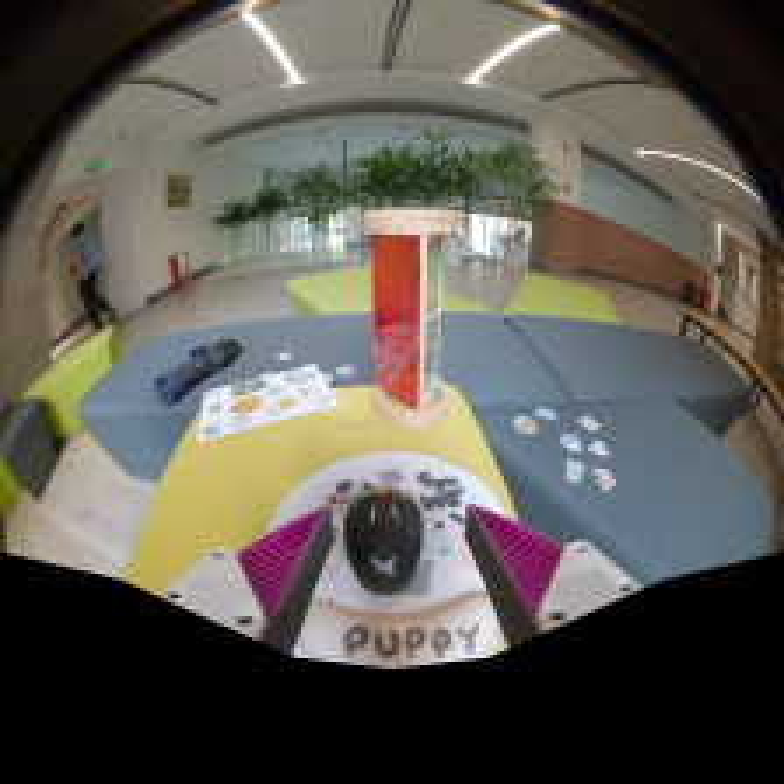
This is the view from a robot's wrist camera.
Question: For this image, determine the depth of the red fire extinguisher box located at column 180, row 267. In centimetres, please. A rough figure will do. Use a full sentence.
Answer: By my estimate, the red fire extinguisher box located at column 180, row 267 is 407 cm from the camera.

